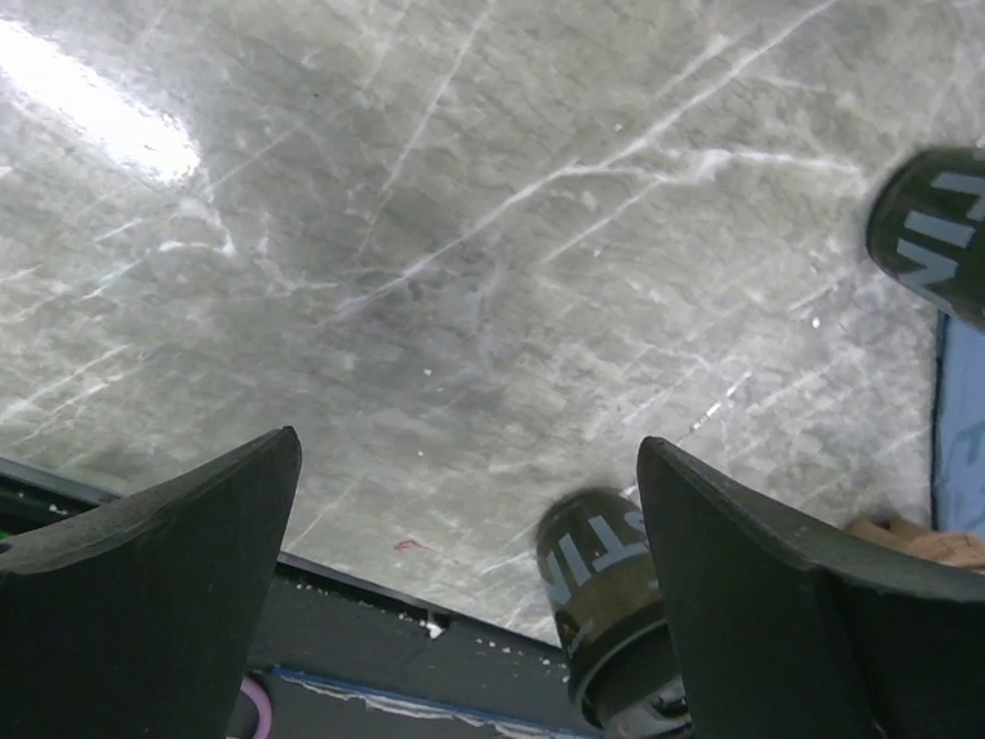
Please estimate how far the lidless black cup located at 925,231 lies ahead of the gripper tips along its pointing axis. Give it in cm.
13.3 centimetres

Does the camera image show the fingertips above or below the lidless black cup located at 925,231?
below

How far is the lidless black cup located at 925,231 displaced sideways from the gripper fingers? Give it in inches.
7.6 inches to the right

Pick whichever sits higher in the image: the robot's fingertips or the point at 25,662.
the robot's fingertips

